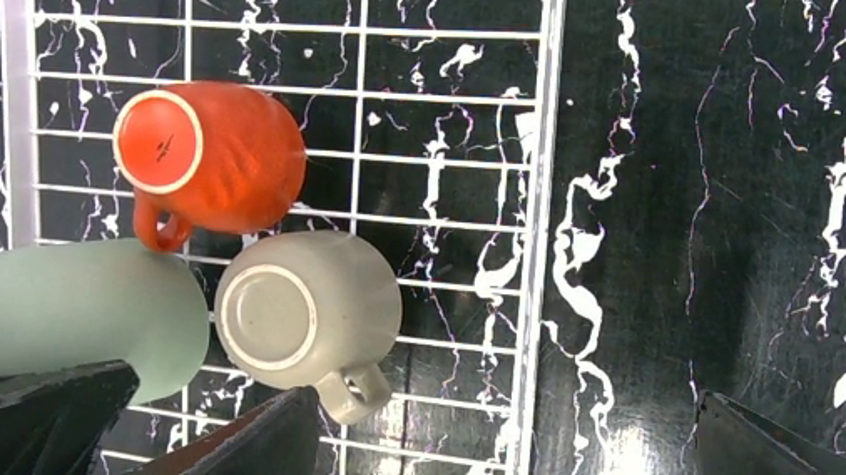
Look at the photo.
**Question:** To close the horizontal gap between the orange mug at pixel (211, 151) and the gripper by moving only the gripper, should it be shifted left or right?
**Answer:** left

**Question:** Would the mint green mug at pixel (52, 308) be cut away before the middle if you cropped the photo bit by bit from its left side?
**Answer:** yes

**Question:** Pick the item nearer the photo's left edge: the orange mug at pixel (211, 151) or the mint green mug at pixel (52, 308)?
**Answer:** the mint green mug

